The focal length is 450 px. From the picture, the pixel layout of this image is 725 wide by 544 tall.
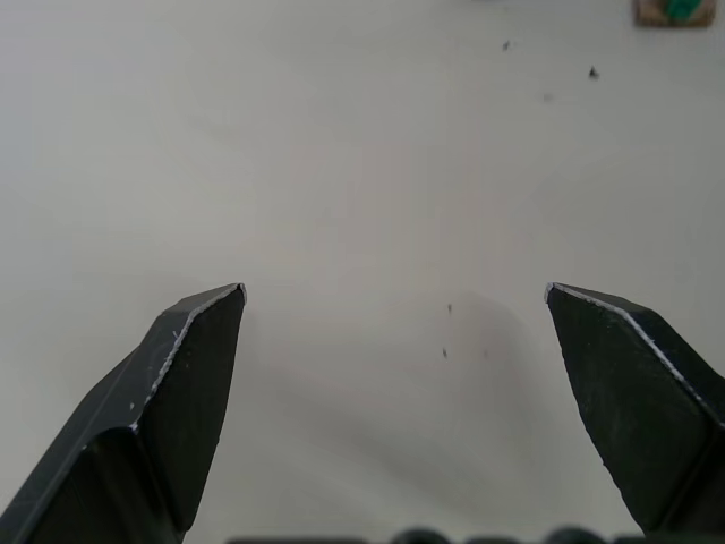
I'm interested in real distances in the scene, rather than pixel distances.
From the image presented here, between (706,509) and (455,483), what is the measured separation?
4.9 cm

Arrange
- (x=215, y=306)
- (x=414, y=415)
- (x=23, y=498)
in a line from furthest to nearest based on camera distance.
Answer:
(x=414, y=415) > (x=215, y=306) > (x=23, y=498)

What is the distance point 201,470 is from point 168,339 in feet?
0.076

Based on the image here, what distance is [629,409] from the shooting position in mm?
72

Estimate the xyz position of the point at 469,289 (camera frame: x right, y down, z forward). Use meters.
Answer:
(0.029, 0.006, 0.123)

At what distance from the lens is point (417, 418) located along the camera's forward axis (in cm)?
11.0

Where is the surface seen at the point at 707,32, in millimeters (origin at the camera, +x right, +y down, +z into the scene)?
(132, -91, 170)

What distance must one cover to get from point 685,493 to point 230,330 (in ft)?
0.264

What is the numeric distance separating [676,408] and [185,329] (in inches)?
2.89

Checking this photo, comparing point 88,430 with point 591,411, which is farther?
point 591,411

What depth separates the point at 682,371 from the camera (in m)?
0.063

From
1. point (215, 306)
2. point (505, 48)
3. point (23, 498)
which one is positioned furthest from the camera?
point (505, 48)

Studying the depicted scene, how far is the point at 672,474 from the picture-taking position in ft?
0.206

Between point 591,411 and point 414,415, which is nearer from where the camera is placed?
point 591,411

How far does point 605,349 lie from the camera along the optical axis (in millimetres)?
78

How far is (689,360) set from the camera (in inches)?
2.55

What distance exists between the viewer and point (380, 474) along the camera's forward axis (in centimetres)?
10.5

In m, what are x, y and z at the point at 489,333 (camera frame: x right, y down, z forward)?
(0.033, 0.017, 0.115)

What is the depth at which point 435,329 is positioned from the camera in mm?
121

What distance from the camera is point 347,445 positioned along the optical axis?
107 mm

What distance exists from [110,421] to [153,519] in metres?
0.017

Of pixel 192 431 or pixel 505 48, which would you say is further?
pixel 505 48
